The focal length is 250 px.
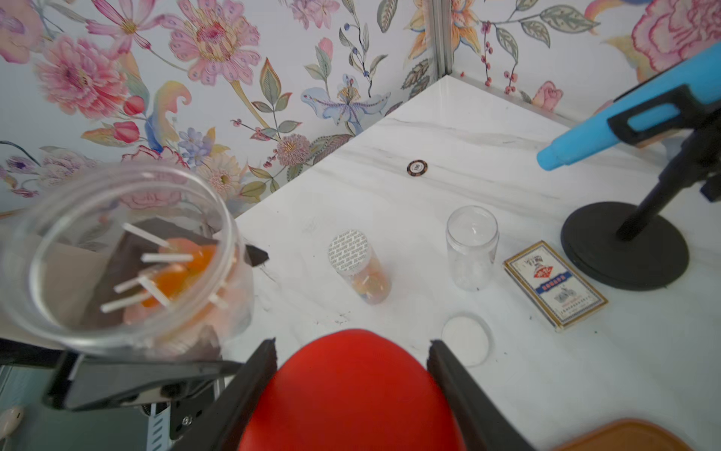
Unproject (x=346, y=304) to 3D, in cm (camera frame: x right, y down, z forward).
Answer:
(-0.9, 13.1, 40.4)

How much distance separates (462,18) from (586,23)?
264 millimetres

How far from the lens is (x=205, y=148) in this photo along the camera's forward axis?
567 millimetres

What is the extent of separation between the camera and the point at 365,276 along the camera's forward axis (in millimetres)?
327

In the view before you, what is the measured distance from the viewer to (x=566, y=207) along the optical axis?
1.203 feet

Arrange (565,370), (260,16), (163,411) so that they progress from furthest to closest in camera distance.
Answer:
(260,16) → (163,411) → (565,370)

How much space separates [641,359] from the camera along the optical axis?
260 millimetres

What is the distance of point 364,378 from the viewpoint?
7.8 cm

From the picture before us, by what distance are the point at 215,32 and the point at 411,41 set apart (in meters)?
0.440

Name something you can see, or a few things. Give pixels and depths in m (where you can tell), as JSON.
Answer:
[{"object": "red lid", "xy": [351, 389], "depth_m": 0.076}, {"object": "small sealed jar", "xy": [360, 269], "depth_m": 0.302}, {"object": "clear round lid", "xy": [466, 340]}, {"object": "card box", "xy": [553, 285], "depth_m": 0.305}, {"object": "blue microphone", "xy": [590, 141], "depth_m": 0.236}, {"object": "dark poker chip", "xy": [417, 167], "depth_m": 0.506}]

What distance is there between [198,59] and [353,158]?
0.348 meters

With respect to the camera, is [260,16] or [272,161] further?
[272,161]

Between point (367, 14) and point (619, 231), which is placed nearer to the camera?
point (619, 231)

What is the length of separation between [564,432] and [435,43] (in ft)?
2.394

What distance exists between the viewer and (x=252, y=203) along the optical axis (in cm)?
70.5

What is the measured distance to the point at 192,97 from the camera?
1.647 ft

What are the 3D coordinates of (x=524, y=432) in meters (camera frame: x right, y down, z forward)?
(0.178, 0.209, 0.260)

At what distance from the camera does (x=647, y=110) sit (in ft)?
0.642
